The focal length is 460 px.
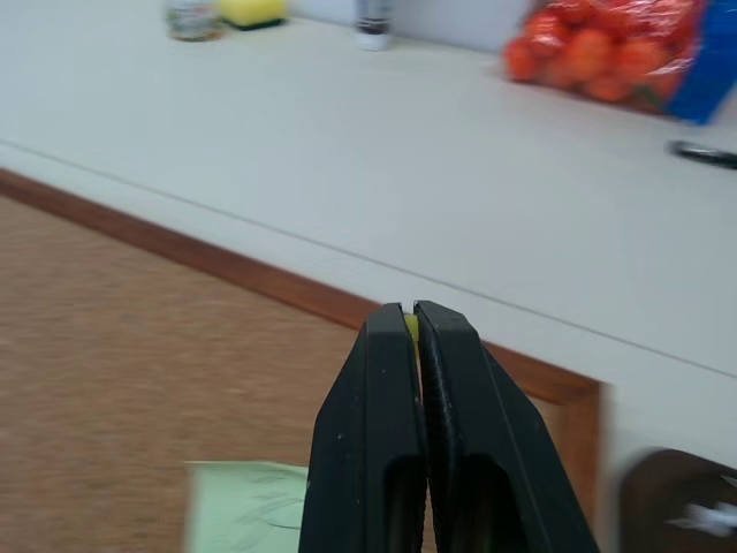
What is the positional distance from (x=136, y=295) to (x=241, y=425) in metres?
0.085

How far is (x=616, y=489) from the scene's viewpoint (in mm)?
160

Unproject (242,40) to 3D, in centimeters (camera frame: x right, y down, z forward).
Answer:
(-13.3, -27.0, 50.9)

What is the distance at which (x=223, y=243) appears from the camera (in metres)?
0.250

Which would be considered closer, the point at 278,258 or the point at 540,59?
the point at 278,258

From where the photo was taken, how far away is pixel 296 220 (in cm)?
26.9

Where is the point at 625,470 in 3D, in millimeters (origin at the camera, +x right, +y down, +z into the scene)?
(99, 71, 166)

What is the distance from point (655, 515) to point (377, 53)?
49.3 centimetres

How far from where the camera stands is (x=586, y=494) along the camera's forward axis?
14.8 cm

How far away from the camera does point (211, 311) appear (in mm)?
199

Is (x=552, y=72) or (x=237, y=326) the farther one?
(x=552, y=72)

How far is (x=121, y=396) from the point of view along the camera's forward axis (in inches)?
6.56

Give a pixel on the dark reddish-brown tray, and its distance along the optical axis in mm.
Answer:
[674,494], 153 mm

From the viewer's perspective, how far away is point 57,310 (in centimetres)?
19.4

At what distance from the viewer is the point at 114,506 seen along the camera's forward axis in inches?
5.49

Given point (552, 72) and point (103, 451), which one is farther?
point (552, 72)

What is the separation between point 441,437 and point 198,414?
0.122 m

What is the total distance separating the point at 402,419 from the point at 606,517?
130mm
